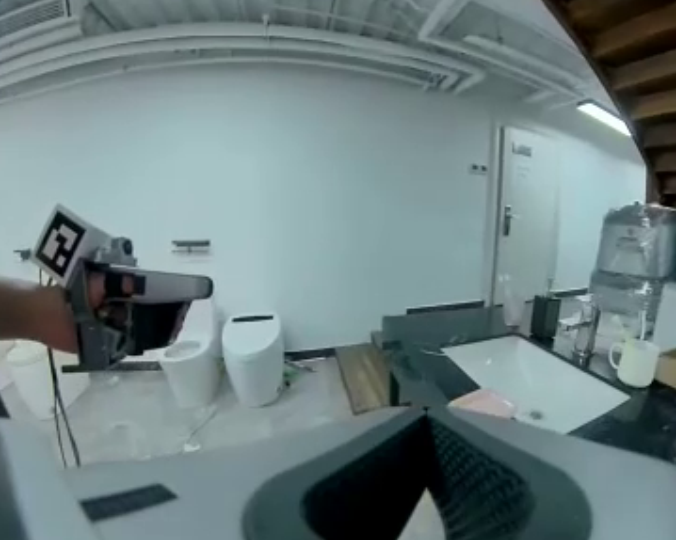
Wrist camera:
> Can you tell how far pixel [354, 290] is from the camera?
[A] 4.3 feet
[B] 15.5 feet
[C] 8.2 feet
[D] 29.3 feet
[C] 8.2 feet
> Tell me how far it is between pixel [434, 145] and pixel [435, 102].
[A] 1.4 feet
[B] 2.1 feet
[C] 0.6 feet
[D] 1.0 feet
[A] 1.4 feet
> Looking at this photo, what's the depth of pixel [324, 95]?
[A] 3.9 feet
[B] 7.3 feet
[B] 7.3 feet
> Depth reading at pixel [505, 196]?
[A] 15.4 feet
[B] 8.3 feet
[B] 8.3 feet
> If I'm looking through this camera, how far away is pixel [345, 320]?
[A] 8.3 feet
[B] 12.4 feet
[C] 18.6 feet
[D] 5.5 feet
[A] 8.3 feet
> At what distance from the camera does pixel [456, 177] appear?
[A] 2.3 feet
[B] 5.3 feet
[C] 3.5 feet
[D] 8.0 feet
[D] 8.0 feet
> How far does pixel [354, 290] sit from pixel [324, 95]?
[A] 0.9 feet
[B] 1.6 feet
[C] 5.5 feet
[D] 3.0 feet
[C] 5.5 feet
